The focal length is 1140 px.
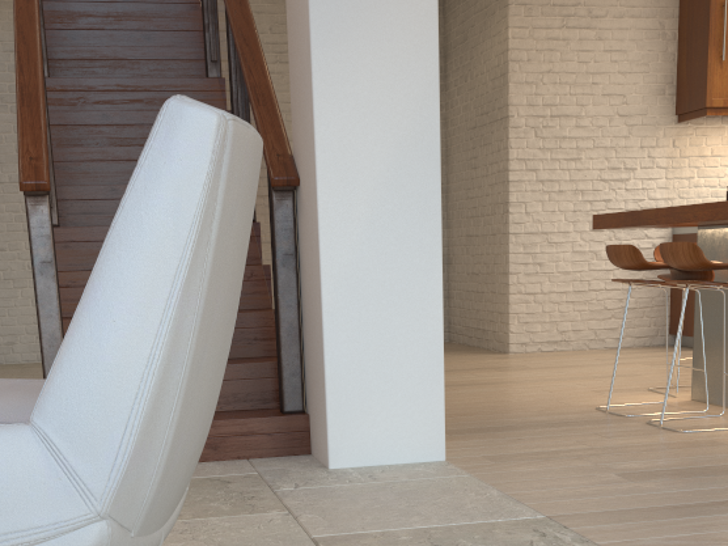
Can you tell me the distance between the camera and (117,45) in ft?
22.2

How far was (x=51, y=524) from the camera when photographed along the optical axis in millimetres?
1715

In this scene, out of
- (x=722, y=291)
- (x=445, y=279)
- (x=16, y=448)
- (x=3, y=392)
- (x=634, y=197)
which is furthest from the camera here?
(x=445, y=279)

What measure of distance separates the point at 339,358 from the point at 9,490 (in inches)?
97.9

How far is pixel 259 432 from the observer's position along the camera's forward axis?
174 inches

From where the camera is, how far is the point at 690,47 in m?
8.91

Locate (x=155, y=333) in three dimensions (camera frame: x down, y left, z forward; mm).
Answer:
(92, 323, 1800)

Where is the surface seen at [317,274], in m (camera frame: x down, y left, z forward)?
(0.01, 0.17, 4.18)

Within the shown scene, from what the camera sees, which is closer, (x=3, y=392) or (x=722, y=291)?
(x=3, y=392)

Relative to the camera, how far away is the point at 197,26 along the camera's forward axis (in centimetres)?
687

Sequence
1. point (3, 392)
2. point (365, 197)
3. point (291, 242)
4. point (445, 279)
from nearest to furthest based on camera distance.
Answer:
point (3, 392), point (365, 197), point (291, 242), point (445, 279)

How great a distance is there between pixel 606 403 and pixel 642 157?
3747 mm

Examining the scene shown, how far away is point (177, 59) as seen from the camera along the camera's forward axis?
6.60 meters

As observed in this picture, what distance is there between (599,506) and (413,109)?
158cm

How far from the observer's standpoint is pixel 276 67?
394 inches

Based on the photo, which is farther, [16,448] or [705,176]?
[705,176]

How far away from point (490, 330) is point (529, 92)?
1773 millimetres

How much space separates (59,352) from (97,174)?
162 inches

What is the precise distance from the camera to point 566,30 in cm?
890

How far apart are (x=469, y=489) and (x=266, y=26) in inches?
272

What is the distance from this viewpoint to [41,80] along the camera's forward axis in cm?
476

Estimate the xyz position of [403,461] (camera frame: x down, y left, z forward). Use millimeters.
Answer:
(683, -148, 4200)
